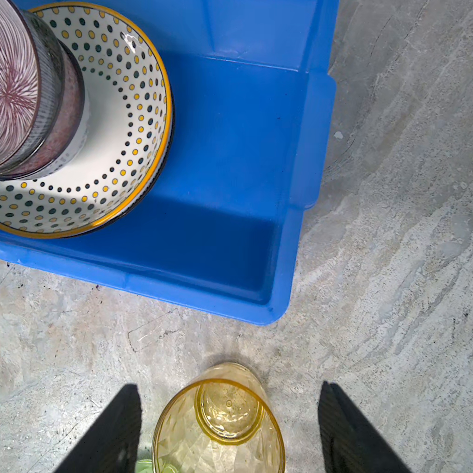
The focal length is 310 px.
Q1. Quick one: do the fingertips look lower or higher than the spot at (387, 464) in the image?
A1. higher

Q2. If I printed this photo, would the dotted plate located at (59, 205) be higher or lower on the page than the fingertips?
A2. higher

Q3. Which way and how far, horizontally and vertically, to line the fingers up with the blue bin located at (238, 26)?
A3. right: 1.3 cm and up: 10.9 cm

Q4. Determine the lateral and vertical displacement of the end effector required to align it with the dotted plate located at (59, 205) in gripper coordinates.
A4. left: 15.0 cm and down: 2.8 cm

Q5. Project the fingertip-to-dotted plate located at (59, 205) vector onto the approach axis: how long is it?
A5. approximately 20.2 cm

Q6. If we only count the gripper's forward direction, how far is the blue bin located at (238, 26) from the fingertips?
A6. approximately 26.4 cm

